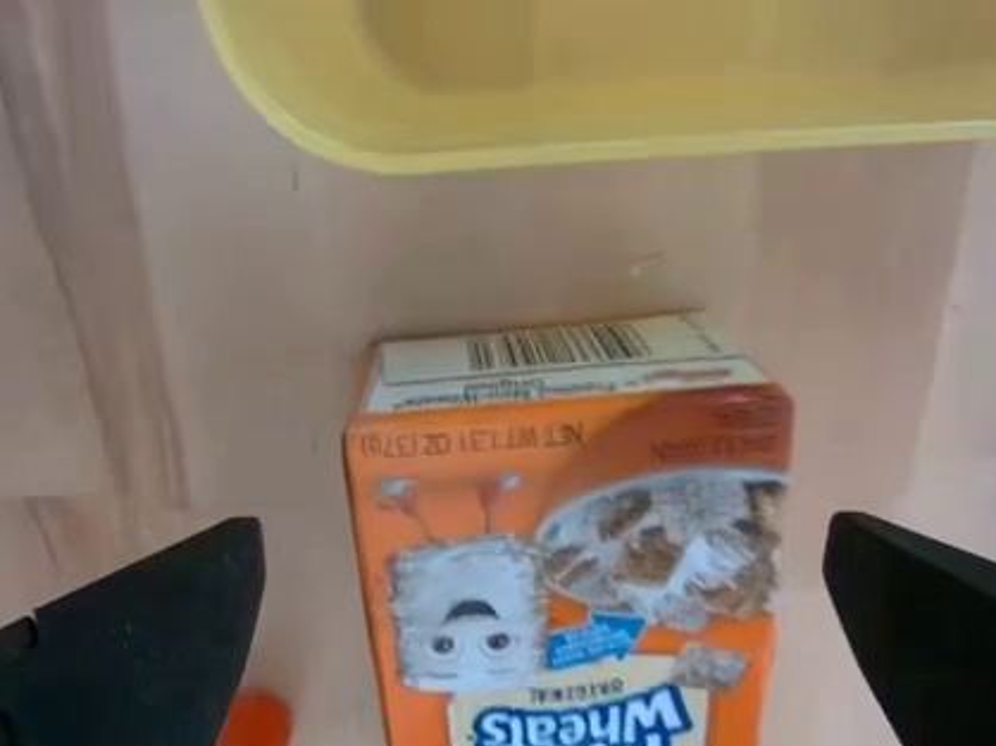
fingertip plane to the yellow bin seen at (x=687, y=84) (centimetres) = 6
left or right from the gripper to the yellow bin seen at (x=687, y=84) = right
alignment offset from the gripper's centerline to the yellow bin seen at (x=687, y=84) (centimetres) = 3 to the right / 6 up
